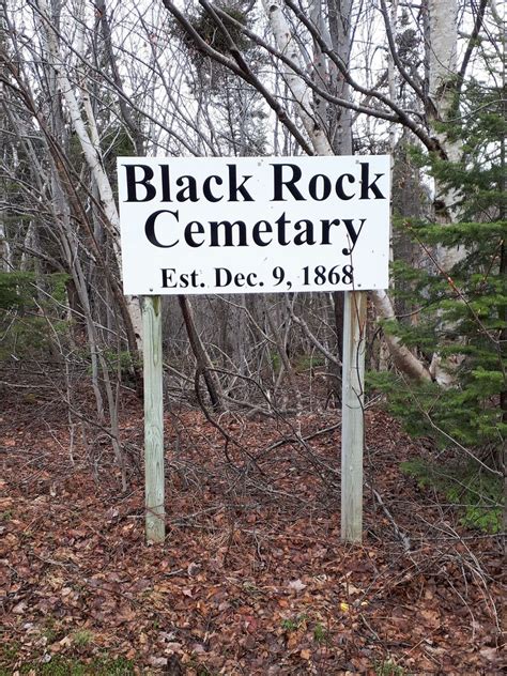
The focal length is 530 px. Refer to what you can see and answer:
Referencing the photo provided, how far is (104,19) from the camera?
7.00 meters

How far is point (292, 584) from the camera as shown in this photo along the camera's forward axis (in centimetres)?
321

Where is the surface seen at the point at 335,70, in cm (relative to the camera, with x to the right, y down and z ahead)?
(105, -344, 676)

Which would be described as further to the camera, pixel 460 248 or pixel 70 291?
pixel 70 291

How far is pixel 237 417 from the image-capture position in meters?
5.87

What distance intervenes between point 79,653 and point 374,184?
3087 millimetres

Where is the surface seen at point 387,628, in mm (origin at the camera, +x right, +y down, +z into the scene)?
(725, 1568, 2846)

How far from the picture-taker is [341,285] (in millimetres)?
3348

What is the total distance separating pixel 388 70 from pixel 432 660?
7.05 meters

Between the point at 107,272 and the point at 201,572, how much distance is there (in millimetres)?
2393

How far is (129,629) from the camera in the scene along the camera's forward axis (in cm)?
279

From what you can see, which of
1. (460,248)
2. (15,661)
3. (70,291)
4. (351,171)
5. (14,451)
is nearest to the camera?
(15,661)

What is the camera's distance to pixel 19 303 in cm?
728

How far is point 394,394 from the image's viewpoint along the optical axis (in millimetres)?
3984

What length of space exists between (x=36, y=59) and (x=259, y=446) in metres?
5.21

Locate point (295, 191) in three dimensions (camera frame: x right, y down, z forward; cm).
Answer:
(26, -91, 327)

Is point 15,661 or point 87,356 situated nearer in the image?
point 15,661

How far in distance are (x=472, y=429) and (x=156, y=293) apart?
2318mm

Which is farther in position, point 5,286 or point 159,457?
point 5,286

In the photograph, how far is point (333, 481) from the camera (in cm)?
447

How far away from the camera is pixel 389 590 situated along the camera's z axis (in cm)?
314

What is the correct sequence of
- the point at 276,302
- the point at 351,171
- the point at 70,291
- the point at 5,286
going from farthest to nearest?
the point at 70,291 → the point at 276,302 → the point at 5,286 → the point at 351,171

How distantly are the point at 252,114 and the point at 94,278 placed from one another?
15.0 ft
